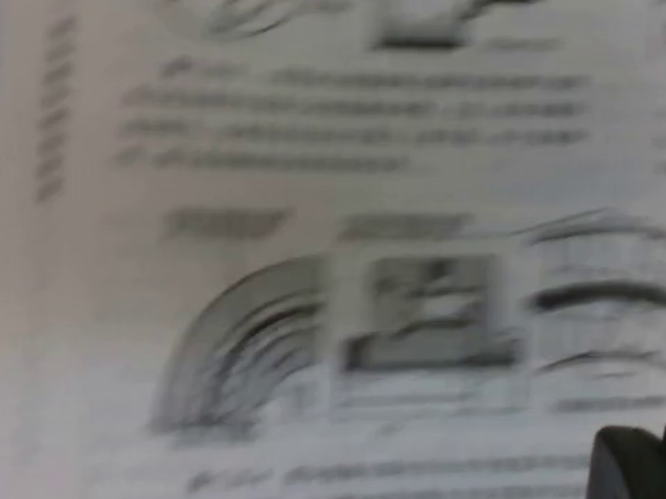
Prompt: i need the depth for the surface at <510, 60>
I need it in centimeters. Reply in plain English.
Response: The surface at <510, 60> sits 18.8cm from the camera.

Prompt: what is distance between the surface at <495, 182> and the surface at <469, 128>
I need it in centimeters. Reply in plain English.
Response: The estimated distance from the surface at <469, 128> to the surface at <495, 182> is 1.3cm.

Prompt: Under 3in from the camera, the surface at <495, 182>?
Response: no

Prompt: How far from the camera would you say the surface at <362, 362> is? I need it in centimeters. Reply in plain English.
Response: From the lens, the surface at <362, 362> is about 17.3cm away.

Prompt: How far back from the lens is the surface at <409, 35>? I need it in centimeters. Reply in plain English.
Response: The estimated depth of the surface at <409, 35> from the camera is 18.5cm.

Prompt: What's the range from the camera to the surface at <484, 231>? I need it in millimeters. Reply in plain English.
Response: In camera coordinates, the surface at <484, 231> has a depth of 181mm.

